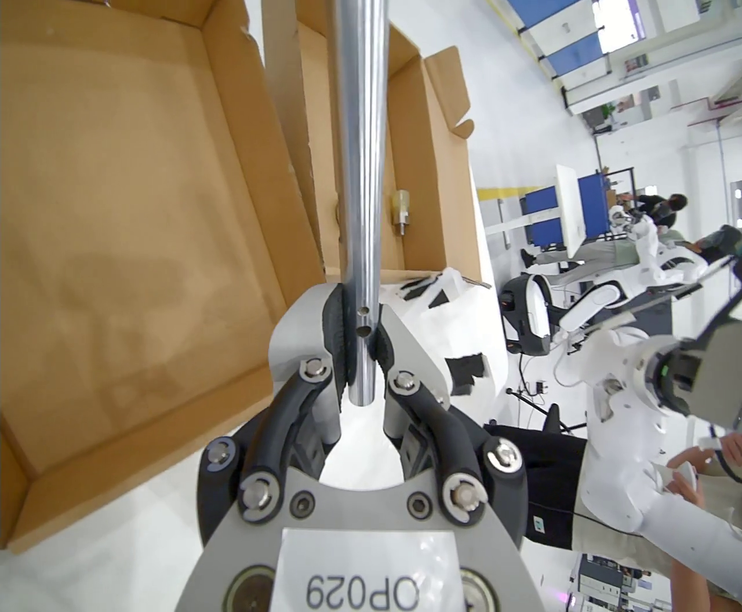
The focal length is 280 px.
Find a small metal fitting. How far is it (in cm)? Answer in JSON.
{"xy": [400, 212], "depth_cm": 38.7}
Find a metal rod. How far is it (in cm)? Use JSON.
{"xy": [357, 145], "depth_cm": 8.5}
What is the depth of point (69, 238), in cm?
16.5
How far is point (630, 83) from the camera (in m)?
4.395
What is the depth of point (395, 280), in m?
0.316
